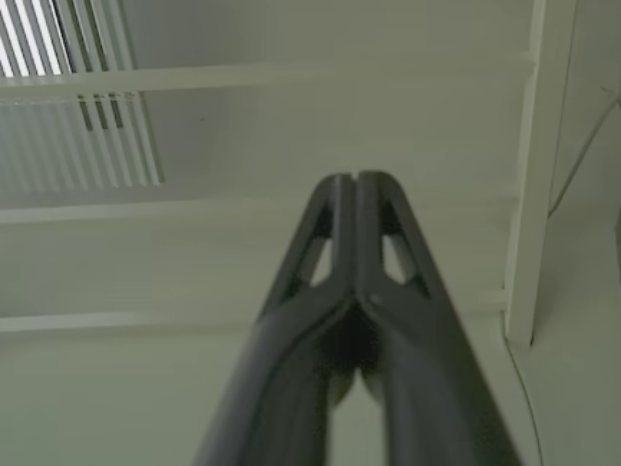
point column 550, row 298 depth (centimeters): 106.5
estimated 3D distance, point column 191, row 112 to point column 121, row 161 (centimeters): 14.8
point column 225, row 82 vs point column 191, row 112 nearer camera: point column 225, row 82
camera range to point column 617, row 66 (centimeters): 98.6
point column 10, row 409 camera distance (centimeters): 108.2
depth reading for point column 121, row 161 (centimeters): 97.4
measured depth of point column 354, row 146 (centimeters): 109.8
